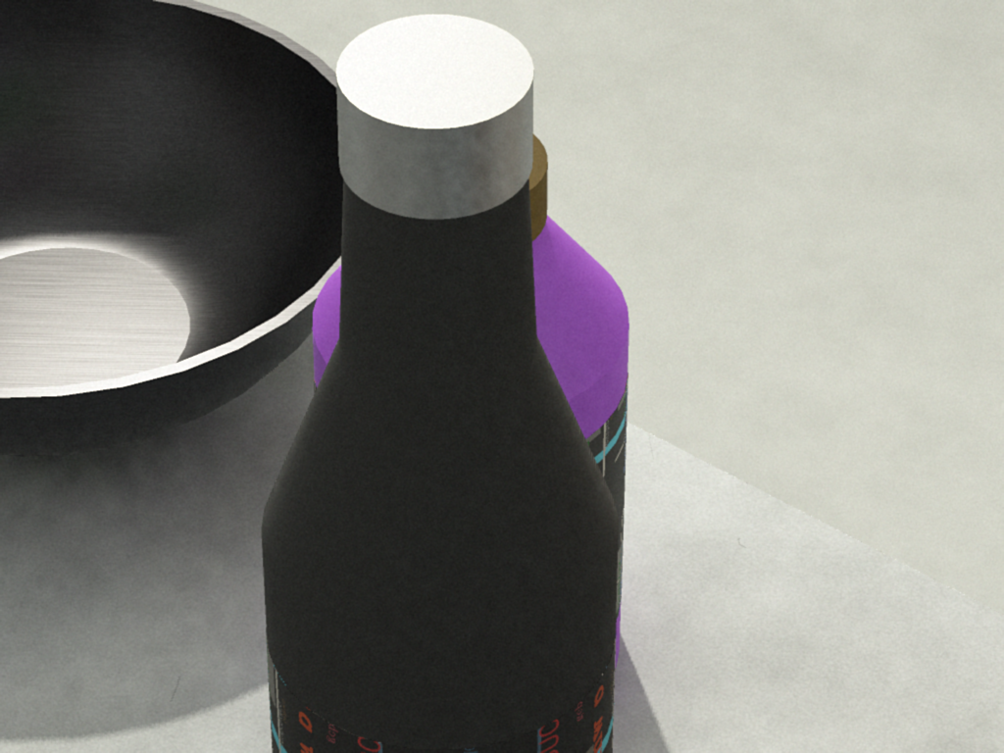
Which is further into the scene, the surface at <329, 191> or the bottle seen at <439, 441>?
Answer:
surface at <329, 191>
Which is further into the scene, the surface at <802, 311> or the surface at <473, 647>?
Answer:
surface at <802, 311>
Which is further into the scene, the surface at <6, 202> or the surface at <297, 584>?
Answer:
surface at <6, 202>
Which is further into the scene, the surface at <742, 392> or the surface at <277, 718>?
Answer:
surface at <742, 392>
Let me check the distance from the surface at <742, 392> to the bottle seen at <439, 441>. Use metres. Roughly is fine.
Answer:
1.24
